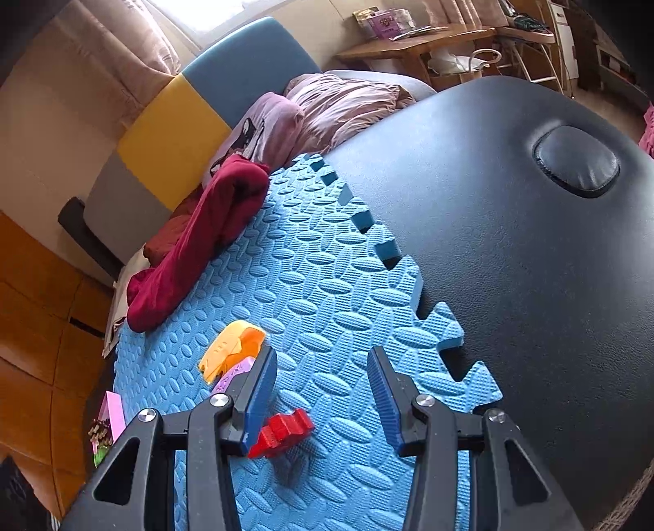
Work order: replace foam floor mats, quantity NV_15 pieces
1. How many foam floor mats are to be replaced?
The work order calls for NV_15 pieces.
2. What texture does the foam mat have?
It has a raised pattern of small leaf-like oval shapes.
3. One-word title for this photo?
Gripper
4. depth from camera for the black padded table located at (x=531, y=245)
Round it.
14 cm
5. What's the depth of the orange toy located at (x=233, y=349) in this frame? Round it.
18 cm
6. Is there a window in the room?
Yes, at the top left.
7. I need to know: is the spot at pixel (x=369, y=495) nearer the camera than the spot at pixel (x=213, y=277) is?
yes
